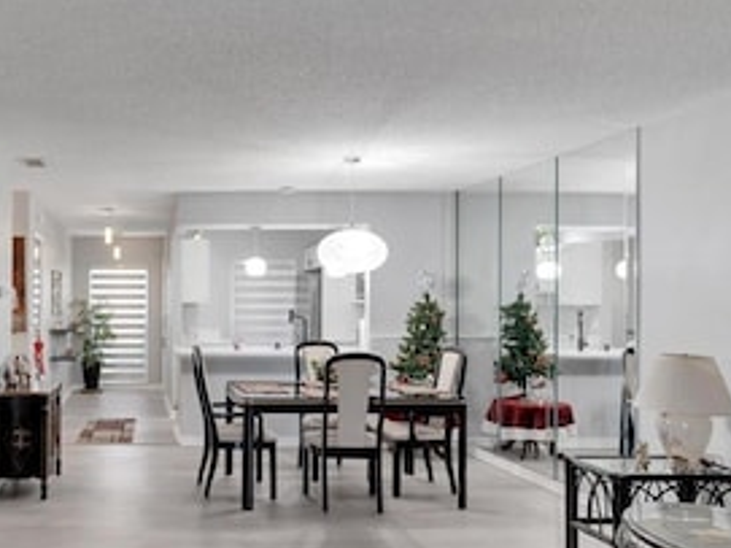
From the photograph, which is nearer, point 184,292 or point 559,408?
point 559,408

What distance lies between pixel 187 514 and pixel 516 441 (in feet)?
10.7

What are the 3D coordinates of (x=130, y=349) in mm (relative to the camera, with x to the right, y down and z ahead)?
(-3710, 1190, 13669)

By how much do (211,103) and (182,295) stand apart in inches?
183

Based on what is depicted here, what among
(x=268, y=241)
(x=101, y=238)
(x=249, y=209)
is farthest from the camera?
(x=101, y=238)

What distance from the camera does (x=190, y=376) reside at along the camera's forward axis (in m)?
8.37

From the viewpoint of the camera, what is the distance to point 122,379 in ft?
44.7

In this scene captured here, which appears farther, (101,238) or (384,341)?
(101,238)

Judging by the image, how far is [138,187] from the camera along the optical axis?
7934 millimetres

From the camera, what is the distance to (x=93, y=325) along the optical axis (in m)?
13.1

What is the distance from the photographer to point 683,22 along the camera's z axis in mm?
3819

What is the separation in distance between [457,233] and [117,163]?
3.62 m

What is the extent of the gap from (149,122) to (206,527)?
95.7 inches

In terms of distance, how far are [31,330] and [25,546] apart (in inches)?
170

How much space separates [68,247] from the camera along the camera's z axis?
42.7 ft

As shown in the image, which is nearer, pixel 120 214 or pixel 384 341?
pixel 384 341

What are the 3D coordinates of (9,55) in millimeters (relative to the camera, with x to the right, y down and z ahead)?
(-1525, -947, 3665)

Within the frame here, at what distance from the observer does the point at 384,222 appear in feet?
29.4

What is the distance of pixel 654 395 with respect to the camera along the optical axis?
4.54 metres

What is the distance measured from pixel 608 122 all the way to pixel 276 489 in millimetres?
3168

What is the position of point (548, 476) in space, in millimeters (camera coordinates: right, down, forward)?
(1309, 1520, 7020)

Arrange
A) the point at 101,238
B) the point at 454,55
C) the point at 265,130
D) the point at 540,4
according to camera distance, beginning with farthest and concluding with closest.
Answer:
the point at 101,238, the point at 265,130, the point at 454,55, the point at 540,4

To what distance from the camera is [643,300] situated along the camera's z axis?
19.3ft
